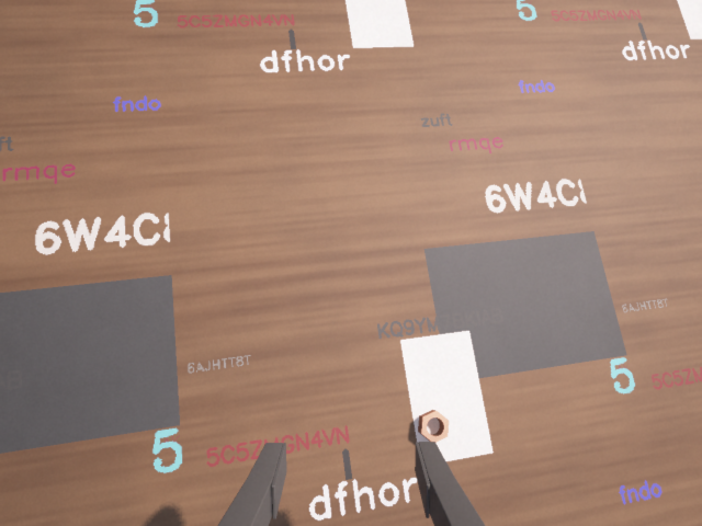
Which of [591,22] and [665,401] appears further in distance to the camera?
[591,22]

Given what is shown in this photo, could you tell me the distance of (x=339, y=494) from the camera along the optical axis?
0.206m

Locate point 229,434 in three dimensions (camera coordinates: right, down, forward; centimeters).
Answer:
(-5.5, 7.8, 20.6)

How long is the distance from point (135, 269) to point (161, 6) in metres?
0.150

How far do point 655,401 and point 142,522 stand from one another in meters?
0.256

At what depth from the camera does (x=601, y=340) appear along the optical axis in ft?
0.793

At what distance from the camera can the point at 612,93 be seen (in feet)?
0.922

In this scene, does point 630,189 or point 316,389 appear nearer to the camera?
point 316,389

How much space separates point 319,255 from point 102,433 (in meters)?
0.126

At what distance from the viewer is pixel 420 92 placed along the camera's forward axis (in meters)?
0.262

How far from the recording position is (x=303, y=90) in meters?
0.252

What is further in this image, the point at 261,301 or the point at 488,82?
the point at 488,82

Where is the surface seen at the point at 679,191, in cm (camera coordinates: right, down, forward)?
(19.7, -4.3, 27.1)

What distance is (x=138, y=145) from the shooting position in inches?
9.12

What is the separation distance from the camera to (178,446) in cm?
20.2

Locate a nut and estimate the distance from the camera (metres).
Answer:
[442, 427], 0.215 metres

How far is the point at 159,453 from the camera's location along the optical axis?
20.0cm

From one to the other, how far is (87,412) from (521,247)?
22.8 cm
